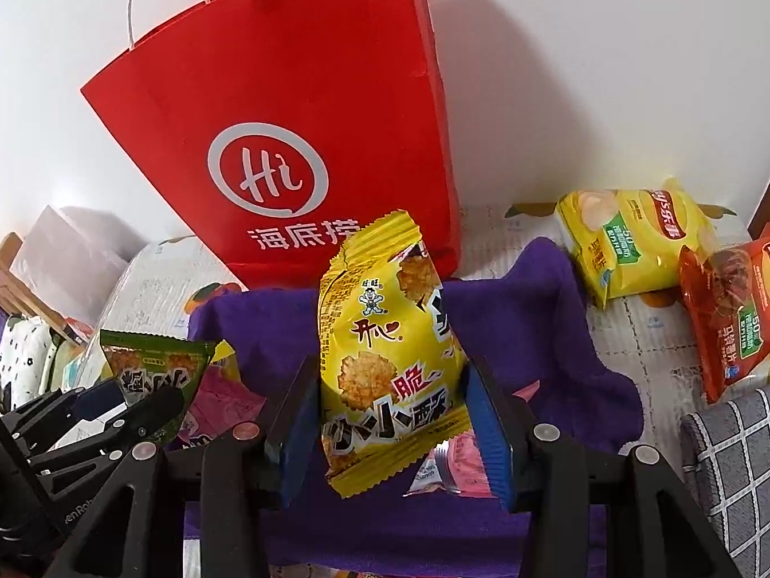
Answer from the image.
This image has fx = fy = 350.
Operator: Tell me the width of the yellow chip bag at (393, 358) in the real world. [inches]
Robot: 1.8
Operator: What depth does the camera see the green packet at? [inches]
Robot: 6.1
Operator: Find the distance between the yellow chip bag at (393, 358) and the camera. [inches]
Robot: 4.1
